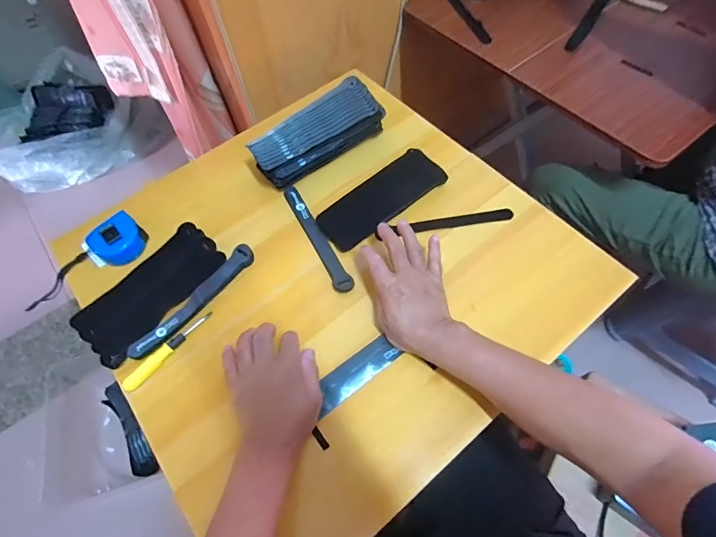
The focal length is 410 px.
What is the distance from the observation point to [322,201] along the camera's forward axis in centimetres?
61.7

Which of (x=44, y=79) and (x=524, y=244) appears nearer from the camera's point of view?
(x=524, y=244)

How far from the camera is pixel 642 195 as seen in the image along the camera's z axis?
0.656 m

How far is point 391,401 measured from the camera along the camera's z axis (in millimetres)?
471

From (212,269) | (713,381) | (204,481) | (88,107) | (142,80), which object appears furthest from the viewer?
(88,107)

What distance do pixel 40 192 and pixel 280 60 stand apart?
104.3 centimetres

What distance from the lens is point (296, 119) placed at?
2.040 feet

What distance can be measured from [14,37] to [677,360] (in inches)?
86.90

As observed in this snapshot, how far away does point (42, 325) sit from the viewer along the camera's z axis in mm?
1140

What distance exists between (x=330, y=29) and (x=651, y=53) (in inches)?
24.24

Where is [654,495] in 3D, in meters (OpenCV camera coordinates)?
(0.231, 0.177, 0.317)

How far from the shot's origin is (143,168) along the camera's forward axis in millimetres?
1421

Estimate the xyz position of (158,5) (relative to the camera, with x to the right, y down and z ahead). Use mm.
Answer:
(-334, -442, 683)

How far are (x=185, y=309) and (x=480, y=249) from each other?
0.421 m

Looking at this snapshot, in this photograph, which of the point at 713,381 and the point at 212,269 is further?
the point at 713,381

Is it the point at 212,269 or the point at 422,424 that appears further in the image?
the point at 212,269

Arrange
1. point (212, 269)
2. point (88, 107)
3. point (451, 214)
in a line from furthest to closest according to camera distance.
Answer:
point (88, 107) → point (451, 214) → point (212, 269)

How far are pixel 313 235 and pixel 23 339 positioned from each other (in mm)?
1020

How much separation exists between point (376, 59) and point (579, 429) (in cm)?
78.4

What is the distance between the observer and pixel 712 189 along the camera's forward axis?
2.087 ft

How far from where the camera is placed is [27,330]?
3.690 feet

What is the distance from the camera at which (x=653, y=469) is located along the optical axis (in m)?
0.319

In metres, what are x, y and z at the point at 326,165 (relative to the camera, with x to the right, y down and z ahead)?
(-0.051, -0.166, 0.656)
